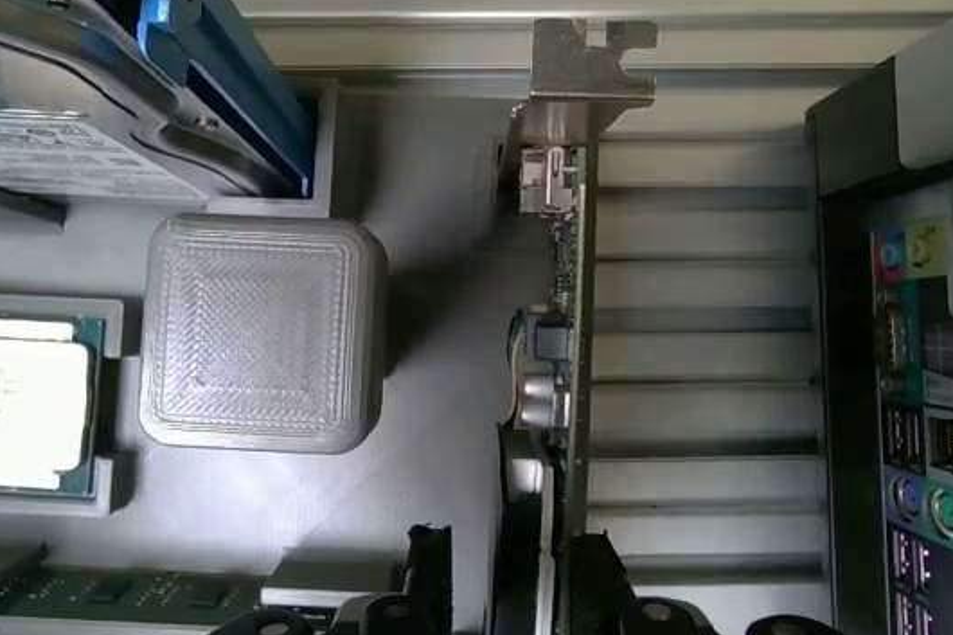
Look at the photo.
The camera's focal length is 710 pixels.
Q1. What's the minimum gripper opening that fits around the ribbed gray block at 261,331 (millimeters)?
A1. 29 millimeters.

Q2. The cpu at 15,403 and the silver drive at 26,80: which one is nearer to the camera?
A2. The silver drive.

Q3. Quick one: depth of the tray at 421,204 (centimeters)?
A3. 22.6 centimeters.

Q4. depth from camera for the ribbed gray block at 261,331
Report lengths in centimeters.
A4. 8.4 centimeters.

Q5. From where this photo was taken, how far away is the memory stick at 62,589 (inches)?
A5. 8.1 inches.

